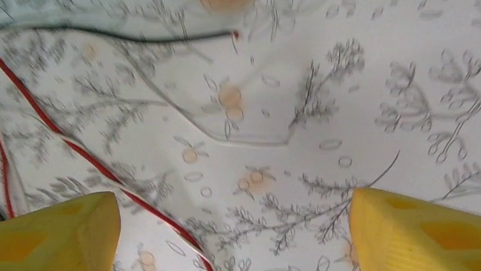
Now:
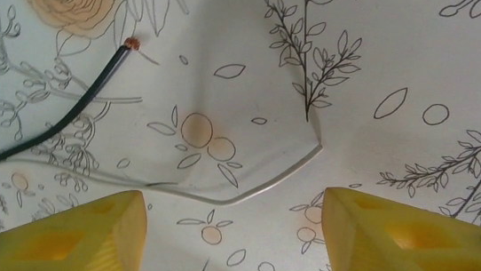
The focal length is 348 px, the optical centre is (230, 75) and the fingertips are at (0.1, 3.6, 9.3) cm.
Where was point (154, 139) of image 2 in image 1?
[201, 85]
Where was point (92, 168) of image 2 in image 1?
[147, 76]
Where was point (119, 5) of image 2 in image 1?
[240, 12]
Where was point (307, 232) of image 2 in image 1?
[245, 183]
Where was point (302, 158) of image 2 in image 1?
[272, 143]
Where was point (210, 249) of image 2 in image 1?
[181, 163]
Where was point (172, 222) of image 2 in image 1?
[172, 135]
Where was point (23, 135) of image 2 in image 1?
[117, 29]
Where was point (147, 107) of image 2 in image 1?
[212, 68]
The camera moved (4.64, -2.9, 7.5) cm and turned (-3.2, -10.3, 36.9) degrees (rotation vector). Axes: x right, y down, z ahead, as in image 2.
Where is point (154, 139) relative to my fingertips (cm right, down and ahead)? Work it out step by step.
Match in image 1: (201, 85)
Lens distortion: small
Corrected for the turn = (201, 85) rotated by (3.2, 10.3, -36.9) degrees = (265, 63)
Parallax in x = 265 - 154 = 111 px
Pixels from centre = 265 - 230 = 35 px
Depth = (focal length · move right - pixels from centre · move ahead) / parallax = (348 · 4.64 - 35 · 7.5) / 111 = (1614.72 - 262.5) / 111 = 1352.22 / 111 = 12.2 cm
Right of the camera = (x - centre x) · depth / focal length = (154 - 230) · 12.2 / 348 = -2.7 cm
Down from the camera = (y - centre y) · depth / focal length = (139 - 75) · 12.2 / 348 = 2.2 cm
Offset = (right, down, depth) - fingertips = (-2.7, 2.2, 12.2) - (0.1, 3.6, 9.3) = (-2.8, -1.4, 2.9) cm
Would the fingertips close on that exact spot? no
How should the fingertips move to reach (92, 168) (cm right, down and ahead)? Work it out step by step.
Match in image 1: (147, 76)
Lens distortion: small
Corrected for the turn = (147, 76) rotated by (3.2, 10.3, -36.9) degrees = (218, 87)
Parallax in x = 218 - 92 = 126 px
Pixels from centre = 218 - 230 = -12 px
Depth = (focal length · move right - pixels from centre · move ahead) / parallax = (348 · 4.64 - (-12) · 7.5) / 126 = (1614.72 - (-90)) / 126 = 1704.72 / 126 = 13.5 cm
Right of the camera = (x - centre x) · depth / focal length = (92 - 230) · 13.5 / 348 = -5.4 cm
Down from the camera = (y - centre y) · depth / focal length = (168 - 75) · 13.5 / 348 = 3.6 cm
Offset = (right, down, depth) - fingertips = (-5.4, 3.6, 13.5) - (0.1, 3.6, 9.3) = (-5.5, 0.0, 4.2) cm
Would the fingertips close on that exact spot? no
